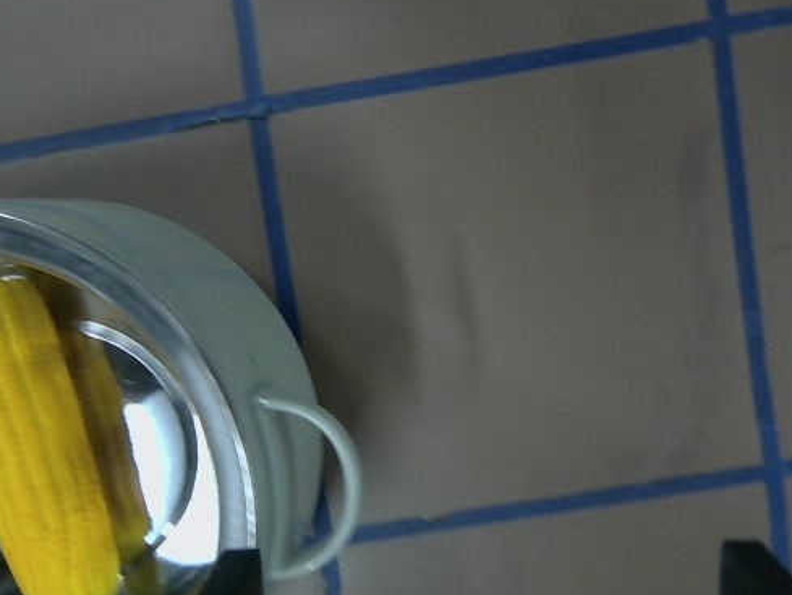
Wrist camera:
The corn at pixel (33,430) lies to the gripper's left.
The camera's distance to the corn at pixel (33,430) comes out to 311 mm.
